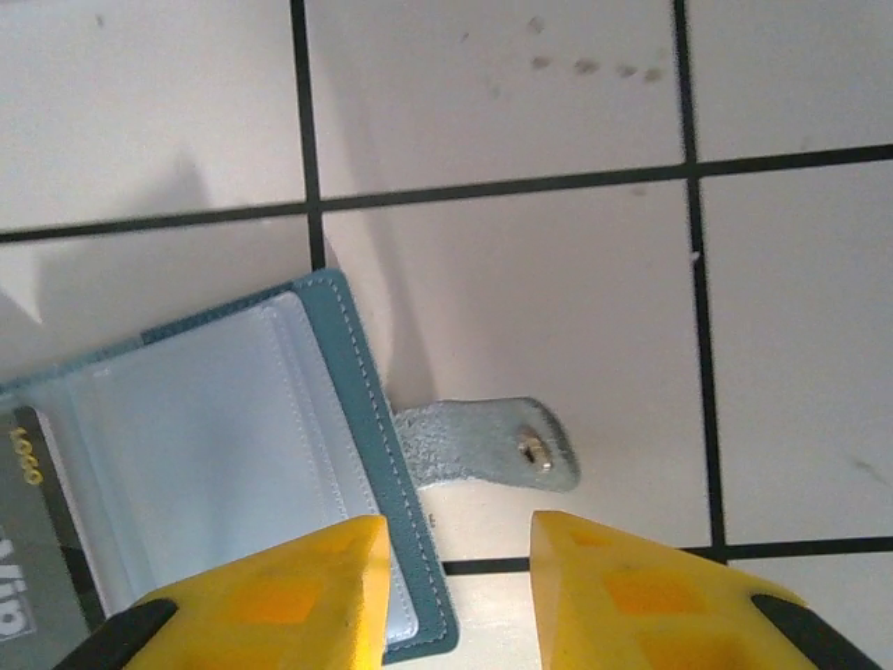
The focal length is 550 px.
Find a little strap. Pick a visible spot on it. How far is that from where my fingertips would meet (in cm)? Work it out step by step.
Where the fingertips would meet: at (458, 544), depth ≈ 9.3 cm
Little strap: at (489, 450), depth ≈ 14.5 cm
Forward = object depth - fingertip depth = 14.5 - 9.3 = 5.2 cm
Right of the fingertips ≈ 0.9 cm
Down from the fingertips ≈ -0.6 cm
Total distance = √(forward² + right² + down²) = √(5.2² + 0.9² + (-0.6)²) = 5.3 cm
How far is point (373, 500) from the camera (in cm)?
14.2
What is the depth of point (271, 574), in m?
0.071
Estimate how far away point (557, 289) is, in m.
0.144
